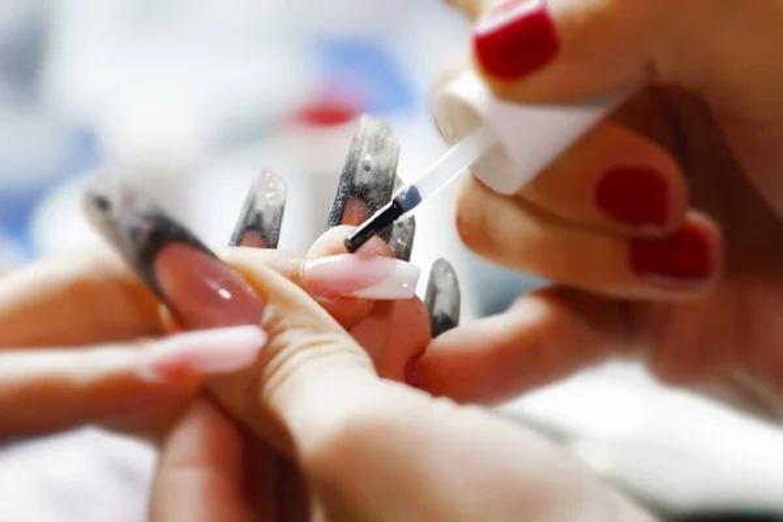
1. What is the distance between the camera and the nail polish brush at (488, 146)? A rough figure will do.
~199 millimetres.
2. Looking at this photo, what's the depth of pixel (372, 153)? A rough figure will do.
~210 millimetres.
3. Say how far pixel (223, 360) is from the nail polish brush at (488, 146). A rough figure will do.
~64 millimetres.
